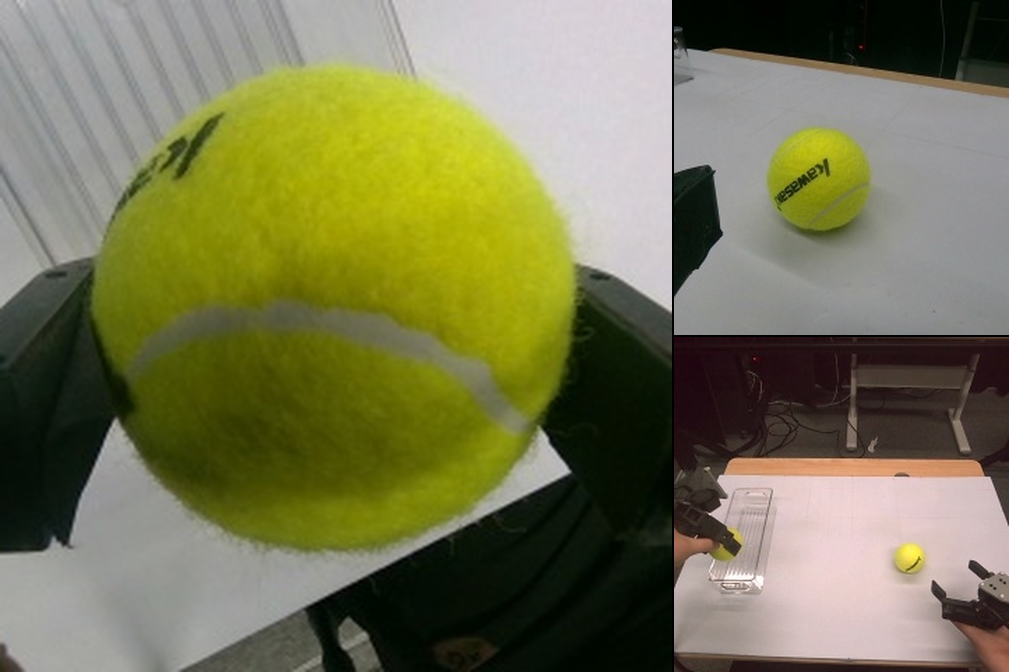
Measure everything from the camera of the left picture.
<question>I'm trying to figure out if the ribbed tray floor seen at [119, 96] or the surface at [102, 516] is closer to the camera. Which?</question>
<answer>The ribbed tray floor seen at [119, 96]</answer>
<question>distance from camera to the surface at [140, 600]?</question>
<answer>246 mm</answer>
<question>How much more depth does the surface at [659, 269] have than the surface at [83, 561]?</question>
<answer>46 mm</answer>
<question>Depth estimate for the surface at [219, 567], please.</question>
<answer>253 mm</answer>
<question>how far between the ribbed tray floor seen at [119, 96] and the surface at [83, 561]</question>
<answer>176 mm</answer>
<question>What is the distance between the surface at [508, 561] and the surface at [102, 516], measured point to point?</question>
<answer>236 mm</answer>
